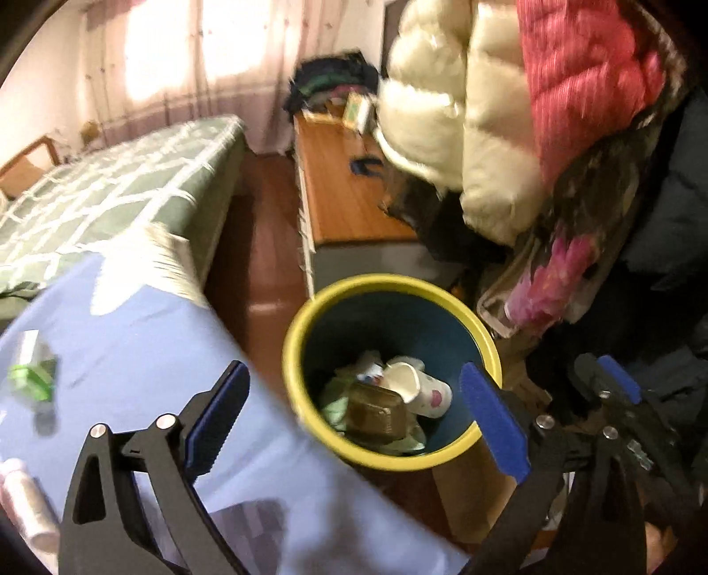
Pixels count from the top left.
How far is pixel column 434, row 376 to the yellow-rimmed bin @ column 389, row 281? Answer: 15.9 cm
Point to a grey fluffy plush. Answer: Not visible
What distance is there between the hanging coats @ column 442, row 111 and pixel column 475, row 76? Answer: 6.4 cm
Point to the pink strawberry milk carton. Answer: Not visible
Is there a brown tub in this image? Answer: Yes
